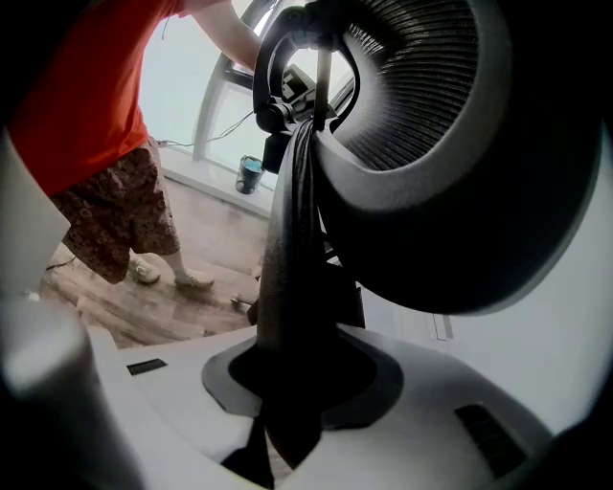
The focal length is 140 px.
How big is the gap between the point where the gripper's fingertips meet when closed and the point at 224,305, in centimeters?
88.9

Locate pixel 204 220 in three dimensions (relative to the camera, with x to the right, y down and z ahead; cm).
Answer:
(-77.6, -18.1, 95.5)

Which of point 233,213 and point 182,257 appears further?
point 233,213

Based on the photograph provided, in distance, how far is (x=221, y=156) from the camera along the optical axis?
1.105 meters

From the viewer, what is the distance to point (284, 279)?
7.5cm

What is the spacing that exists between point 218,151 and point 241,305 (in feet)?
4.324

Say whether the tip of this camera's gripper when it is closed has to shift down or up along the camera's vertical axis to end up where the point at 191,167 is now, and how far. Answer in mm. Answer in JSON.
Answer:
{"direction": "up", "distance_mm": 733}

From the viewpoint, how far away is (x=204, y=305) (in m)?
0.702

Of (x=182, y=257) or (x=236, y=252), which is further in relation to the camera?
(x=236, y=252)

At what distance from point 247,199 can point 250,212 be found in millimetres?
122

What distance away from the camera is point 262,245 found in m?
1.159

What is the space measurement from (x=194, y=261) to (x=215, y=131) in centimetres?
107.9

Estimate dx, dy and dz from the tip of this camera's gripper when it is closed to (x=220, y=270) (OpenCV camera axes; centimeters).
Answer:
(-56.3, 11.9, 76.1)

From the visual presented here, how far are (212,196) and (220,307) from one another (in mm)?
899

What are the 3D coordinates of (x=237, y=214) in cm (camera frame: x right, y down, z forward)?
(-59.3, -25.1, 114.4)

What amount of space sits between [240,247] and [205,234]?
275 millimetres

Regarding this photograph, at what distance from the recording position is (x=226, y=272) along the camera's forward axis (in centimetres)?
88.4

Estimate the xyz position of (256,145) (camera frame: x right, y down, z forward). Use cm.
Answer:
(-44.9, -87.2, 109.6)

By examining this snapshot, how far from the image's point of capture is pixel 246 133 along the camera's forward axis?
994 mm

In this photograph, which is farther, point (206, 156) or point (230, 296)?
point (206, 156)

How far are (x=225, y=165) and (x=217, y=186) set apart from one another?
0.265m

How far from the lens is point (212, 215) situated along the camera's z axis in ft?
3.306

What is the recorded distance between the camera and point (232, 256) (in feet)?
3.156

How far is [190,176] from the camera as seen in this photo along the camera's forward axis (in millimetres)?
940
